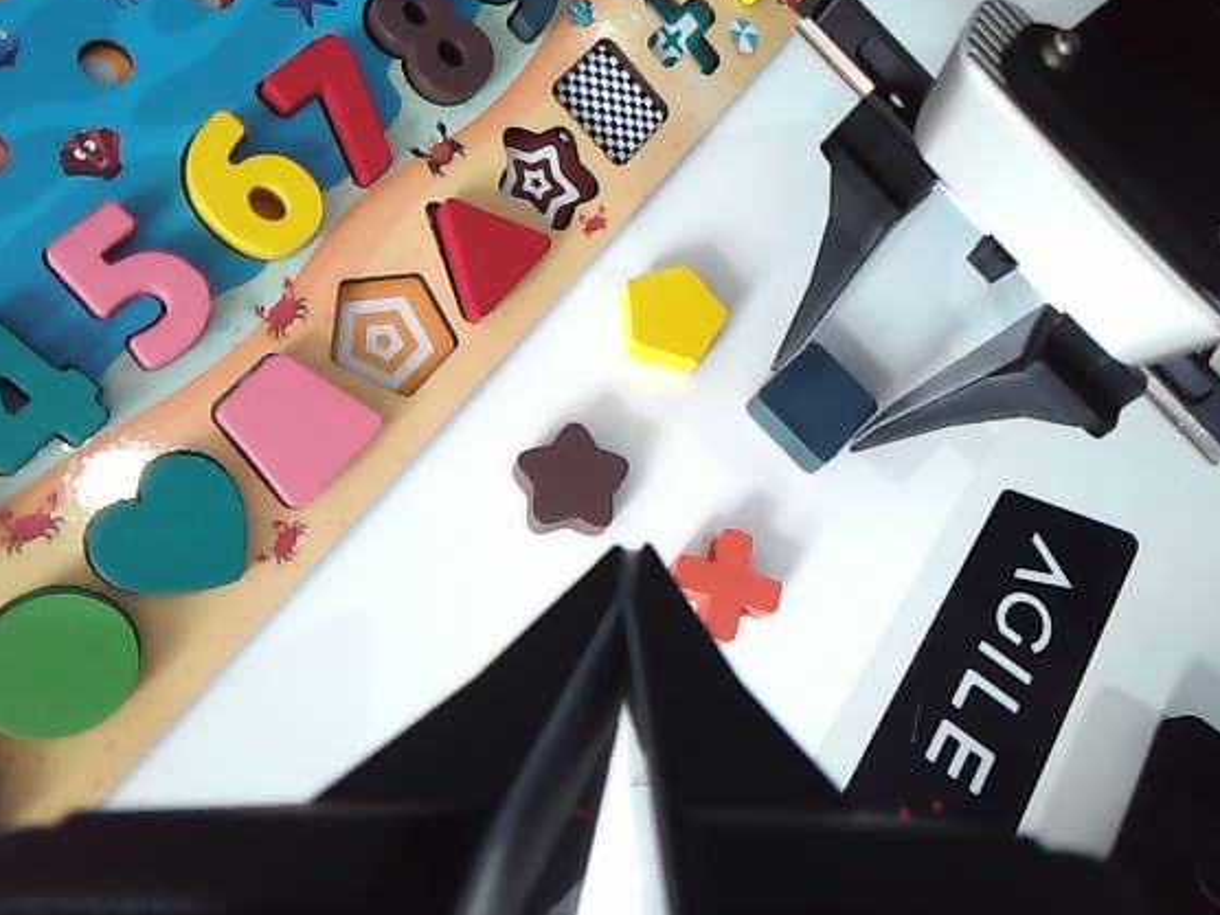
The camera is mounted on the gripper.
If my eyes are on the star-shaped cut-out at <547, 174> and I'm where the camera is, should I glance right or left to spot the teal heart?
left

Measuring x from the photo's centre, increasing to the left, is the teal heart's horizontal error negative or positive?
positive

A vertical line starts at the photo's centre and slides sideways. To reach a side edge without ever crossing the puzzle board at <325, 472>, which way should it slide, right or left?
right

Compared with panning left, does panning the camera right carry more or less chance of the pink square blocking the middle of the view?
less

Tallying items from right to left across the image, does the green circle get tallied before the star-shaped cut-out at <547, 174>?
no

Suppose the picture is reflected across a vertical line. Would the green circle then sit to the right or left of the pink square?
right

